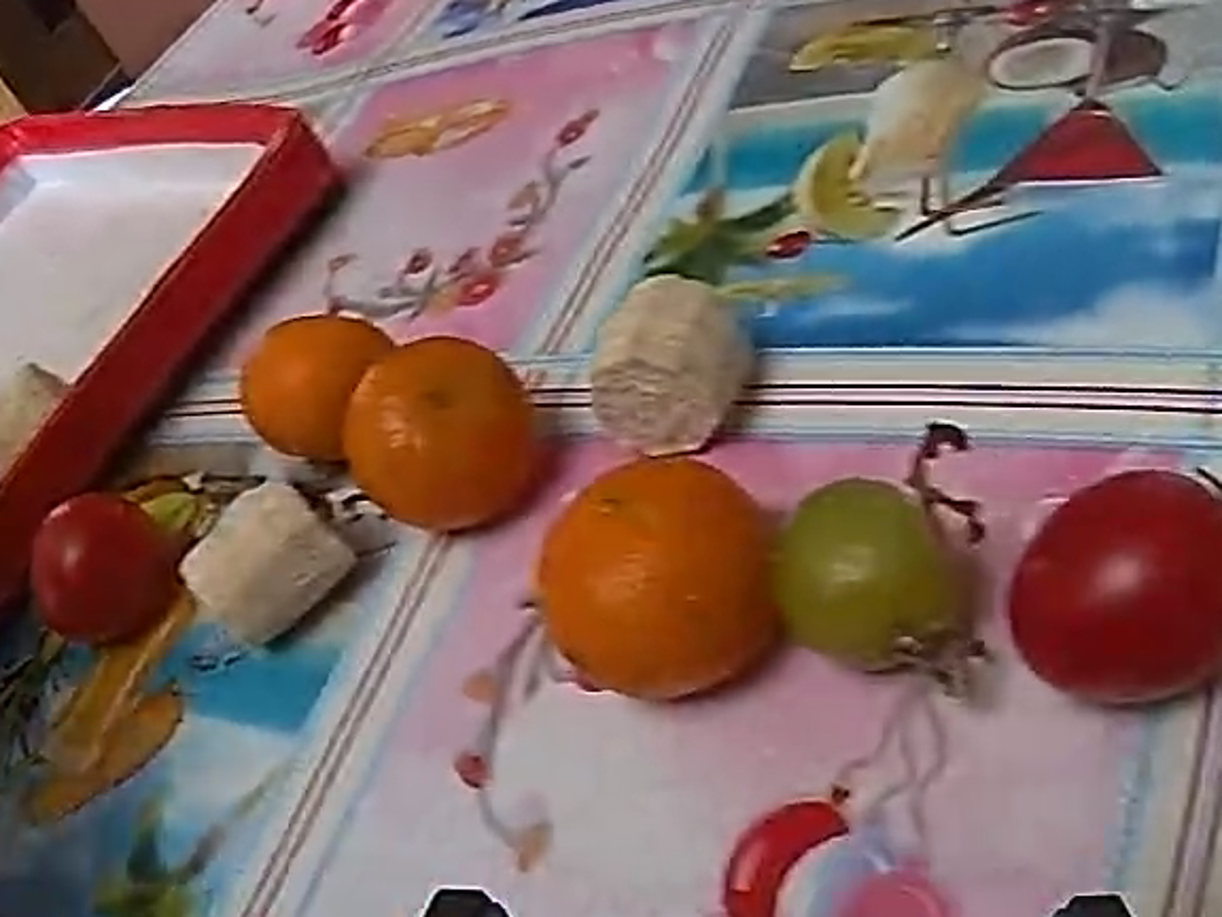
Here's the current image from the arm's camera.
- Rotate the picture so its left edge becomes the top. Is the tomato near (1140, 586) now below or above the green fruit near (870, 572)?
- below
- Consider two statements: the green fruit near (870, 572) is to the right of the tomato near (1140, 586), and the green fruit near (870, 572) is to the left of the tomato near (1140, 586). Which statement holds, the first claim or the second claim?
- the second claim
